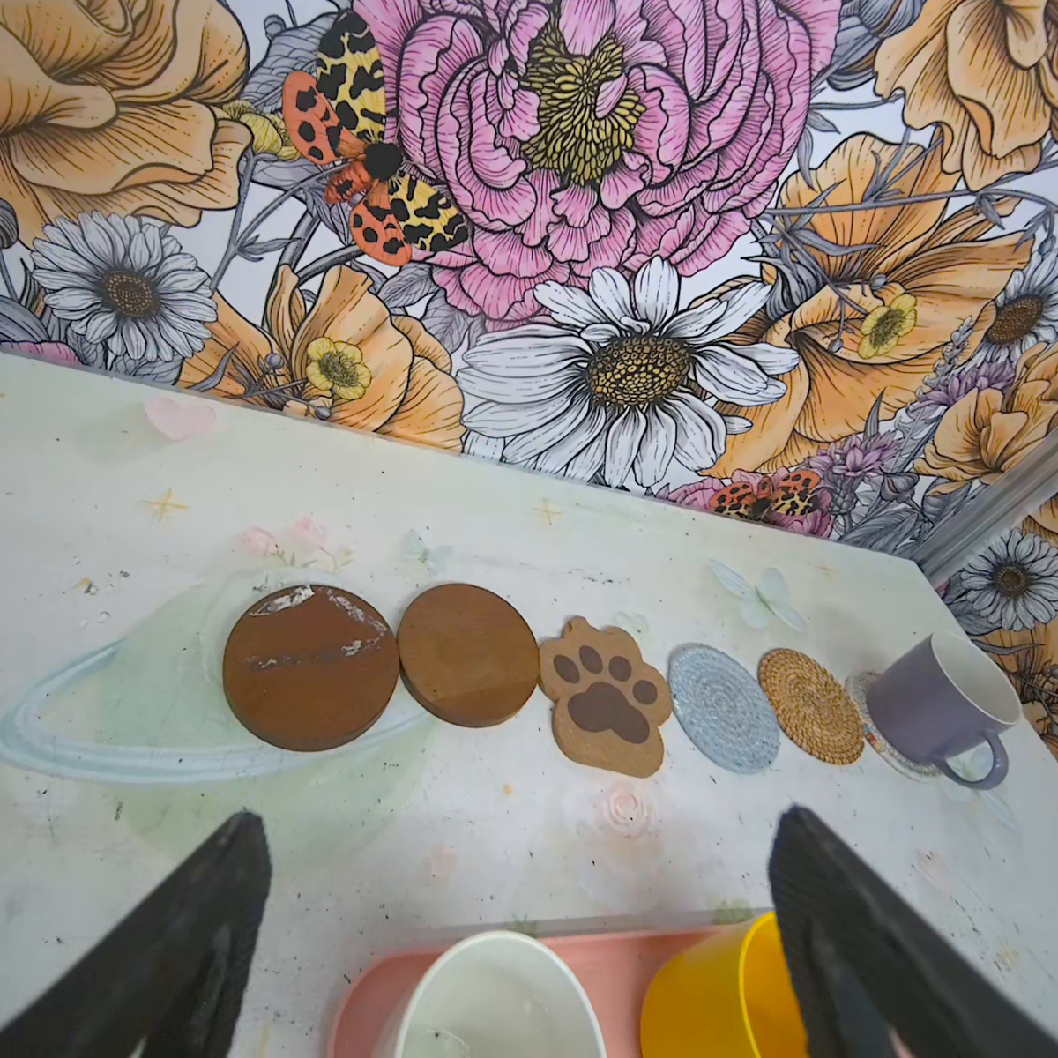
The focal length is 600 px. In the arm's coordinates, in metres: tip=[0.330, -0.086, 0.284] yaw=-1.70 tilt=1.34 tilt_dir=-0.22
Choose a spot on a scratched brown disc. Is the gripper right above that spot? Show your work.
Scratched brown disc: at (312, 648)
Where the gripper would land: below the image
Offset right in the image ≈ -0.044 m
Offset up in the image ≈ 0.205 m
Image right, in the arm's axes = (cos(yaw), sin(yaw)) = (cos(-1.70), sin(-1.70)) = (-0.129, -0.992)
Image up, in the arm's axes = (-sin(yaw), cos(yaw)) = (0.992, -0.129)
Move = offset right * image right + offset up * image up = -0.044 * (-0.129, -0.992) + 0.205 * (0.992, -0.129) = (0.209, 0.017) m
Target = tip + move = (0.330, -0.086) + (0.209, 0.017) = (0.539, -0.069) m
Length of the move = sqrt(0.209^2 + 0.017^2) = 0.210 m
Lined up (within 0.02 m)? 0.210 >= 0.02, so no
